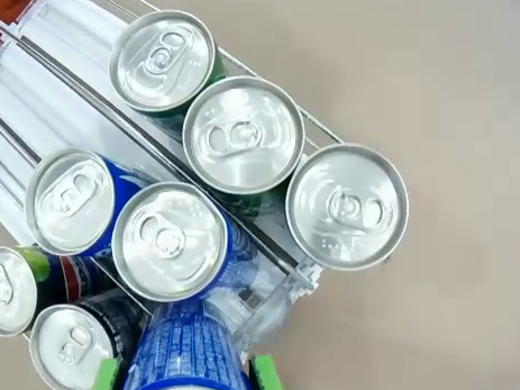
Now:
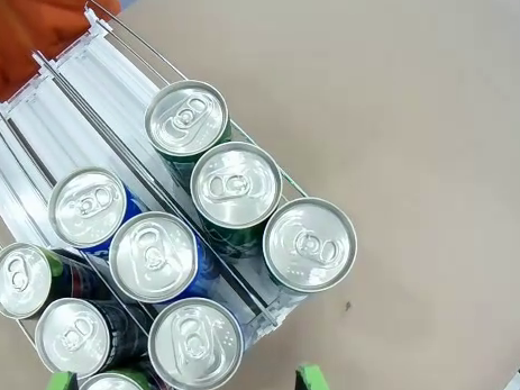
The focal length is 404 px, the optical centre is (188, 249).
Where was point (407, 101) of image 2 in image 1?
[427, 9]
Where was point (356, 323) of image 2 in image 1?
[402, 273]
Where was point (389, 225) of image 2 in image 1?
[427, 154]
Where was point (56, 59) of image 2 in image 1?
[17, 21]
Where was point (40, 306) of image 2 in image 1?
[31, 318]
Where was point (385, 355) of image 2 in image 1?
[437, 306]
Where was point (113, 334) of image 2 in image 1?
[116, 338]
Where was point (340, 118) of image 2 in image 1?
[354, 34]
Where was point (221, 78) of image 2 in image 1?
[207, 6]
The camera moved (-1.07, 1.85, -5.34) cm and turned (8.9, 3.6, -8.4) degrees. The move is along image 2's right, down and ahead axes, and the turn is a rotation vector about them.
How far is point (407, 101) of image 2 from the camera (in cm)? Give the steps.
In image 1: (427, 9)
Lens distortion: too large to triangulate
Estimated depth ≈ 35.6 cm
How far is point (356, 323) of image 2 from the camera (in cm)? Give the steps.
In image 1: (402, 273)
Lens distortion: too large to triangulate
Estimated depth ≈ 33.4 cm
